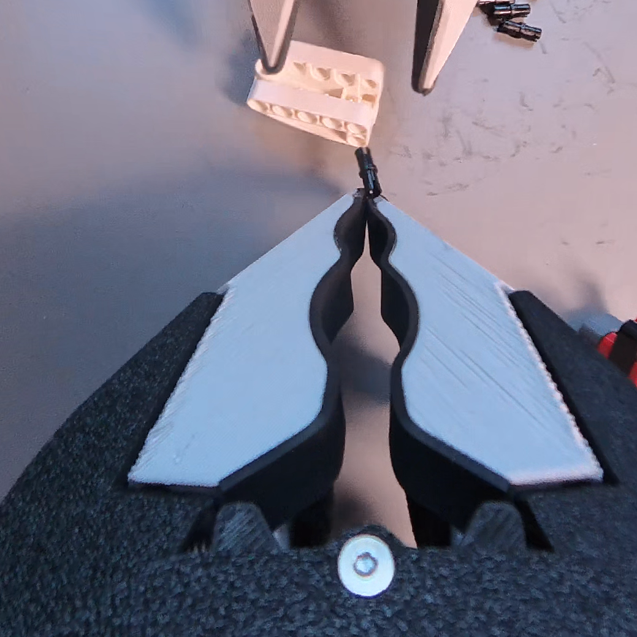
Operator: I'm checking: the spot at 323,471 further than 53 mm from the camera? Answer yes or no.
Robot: yes
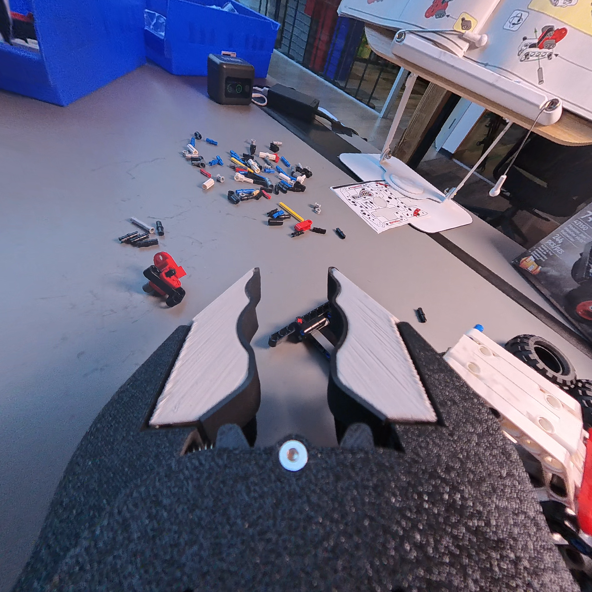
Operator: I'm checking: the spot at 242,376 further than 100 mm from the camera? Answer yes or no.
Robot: no
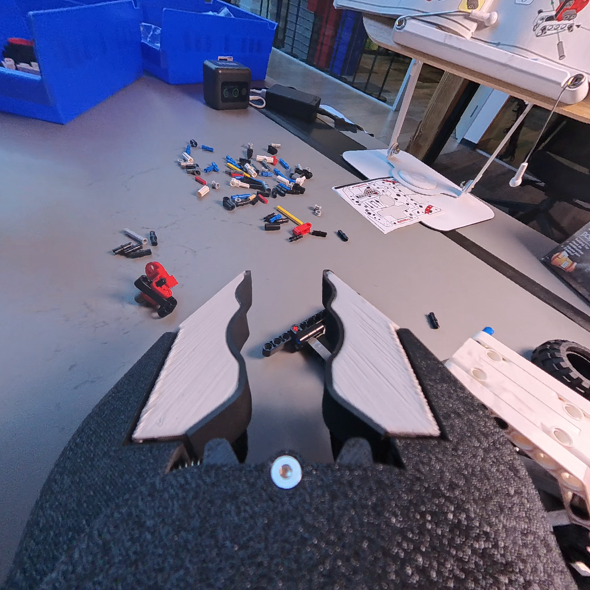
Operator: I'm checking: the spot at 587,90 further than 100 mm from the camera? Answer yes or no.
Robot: yes
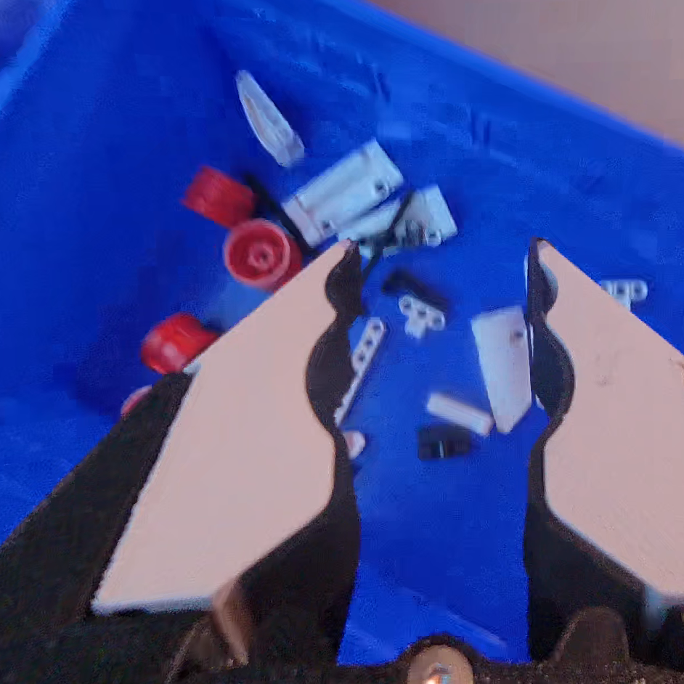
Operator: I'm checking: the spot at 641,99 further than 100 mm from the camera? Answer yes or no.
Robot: yes
